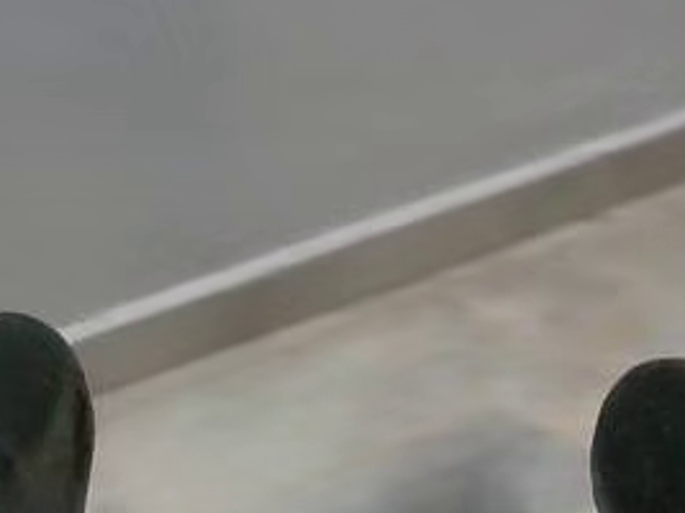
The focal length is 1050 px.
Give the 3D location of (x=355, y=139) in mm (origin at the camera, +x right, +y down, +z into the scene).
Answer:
(10, -99, 911)

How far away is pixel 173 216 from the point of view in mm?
889

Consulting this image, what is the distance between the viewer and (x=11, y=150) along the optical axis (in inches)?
31.49

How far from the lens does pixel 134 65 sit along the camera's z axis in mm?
798

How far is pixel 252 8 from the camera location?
807 mm

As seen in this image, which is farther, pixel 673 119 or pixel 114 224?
pixel 673 119

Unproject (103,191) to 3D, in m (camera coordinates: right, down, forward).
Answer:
(-0.193, -0.052, 0.846)

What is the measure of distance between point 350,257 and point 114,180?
0.246m

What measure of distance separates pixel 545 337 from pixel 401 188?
7.58 inches

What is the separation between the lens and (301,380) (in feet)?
3.178

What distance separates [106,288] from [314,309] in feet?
0.682

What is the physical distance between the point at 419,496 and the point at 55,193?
392 mm

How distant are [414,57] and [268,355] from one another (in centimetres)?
30.8

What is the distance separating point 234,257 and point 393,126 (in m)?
0.183

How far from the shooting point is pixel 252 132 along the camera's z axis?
86.7 cm

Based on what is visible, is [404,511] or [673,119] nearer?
[404,511]

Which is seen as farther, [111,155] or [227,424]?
[227,424]

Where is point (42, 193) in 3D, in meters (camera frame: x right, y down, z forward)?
(-0.238, -0.049, 0.828)

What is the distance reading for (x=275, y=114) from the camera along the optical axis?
0.865m

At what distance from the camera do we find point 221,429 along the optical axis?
938 mm

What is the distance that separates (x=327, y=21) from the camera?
32.80 inches
